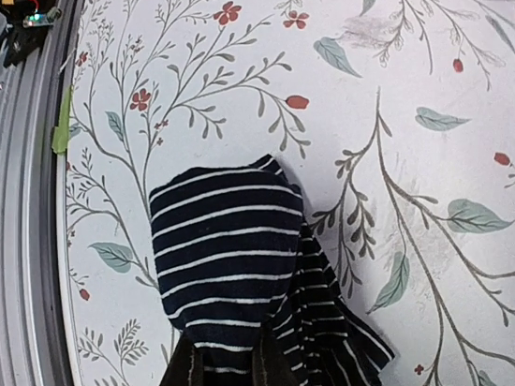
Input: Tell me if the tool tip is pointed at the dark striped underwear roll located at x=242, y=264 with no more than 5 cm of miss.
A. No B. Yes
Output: B.
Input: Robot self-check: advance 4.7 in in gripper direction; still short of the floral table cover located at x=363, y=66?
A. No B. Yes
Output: A.
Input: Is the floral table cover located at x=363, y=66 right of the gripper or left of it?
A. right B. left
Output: A.
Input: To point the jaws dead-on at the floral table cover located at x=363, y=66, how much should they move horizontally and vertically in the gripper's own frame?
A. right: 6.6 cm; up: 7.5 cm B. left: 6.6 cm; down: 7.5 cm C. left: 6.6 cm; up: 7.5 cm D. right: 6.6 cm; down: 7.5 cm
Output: A.
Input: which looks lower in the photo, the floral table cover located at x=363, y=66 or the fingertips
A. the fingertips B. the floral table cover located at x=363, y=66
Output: A.
